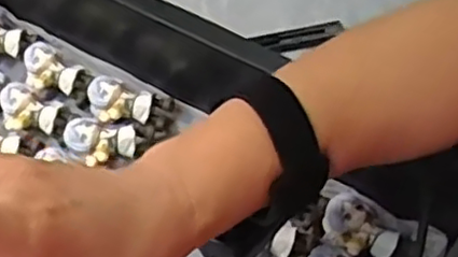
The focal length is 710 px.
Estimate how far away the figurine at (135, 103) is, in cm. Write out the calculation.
Opposite edges: (86, 92), (172, 120)
Actual size ≈ 6.7 cm
Size in the image = √((172 - 86)² + (120 - 92)²) = 90 px
Depth = focal length × actual size / size in the image = 710 × 6.7 / 90 = 52.9 cm
